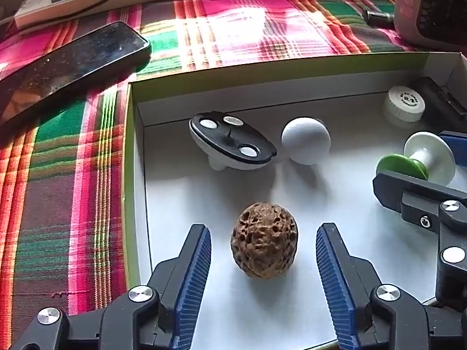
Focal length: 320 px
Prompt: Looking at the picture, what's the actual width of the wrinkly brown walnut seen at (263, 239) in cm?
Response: about 2.6 centimeters

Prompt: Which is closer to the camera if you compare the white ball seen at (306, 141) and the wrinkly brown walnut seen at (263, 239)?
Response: the wrinkly brown walnut

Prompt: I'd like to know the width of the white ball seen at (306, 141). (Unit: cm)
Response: about 2.4 centimeters

